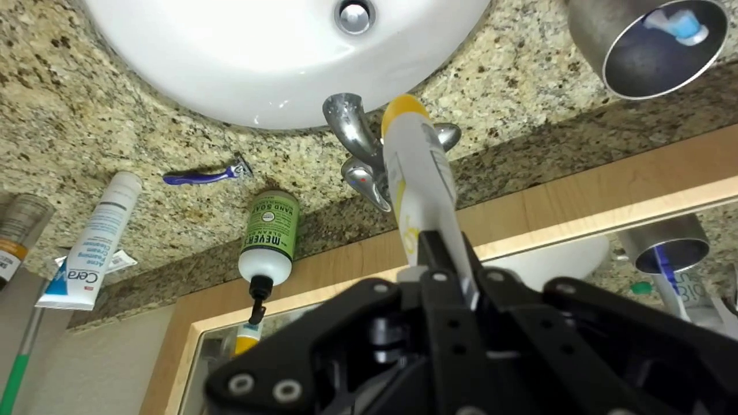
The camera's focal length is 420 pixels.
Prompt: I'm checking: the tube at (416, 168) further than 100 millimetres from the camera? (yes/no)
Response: yes

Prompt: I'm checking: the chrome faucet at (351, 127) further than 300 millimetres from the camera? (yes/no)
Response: yes

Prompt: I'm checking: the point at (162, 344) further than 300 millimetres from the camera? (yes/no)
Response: yes

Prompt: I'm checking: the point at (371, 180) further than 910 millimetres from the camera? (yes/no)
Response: no

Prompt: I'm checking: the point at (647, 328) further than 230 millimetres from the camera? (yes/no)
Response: no

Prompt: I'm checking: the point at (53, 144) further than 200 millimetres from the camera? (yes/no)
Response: yes

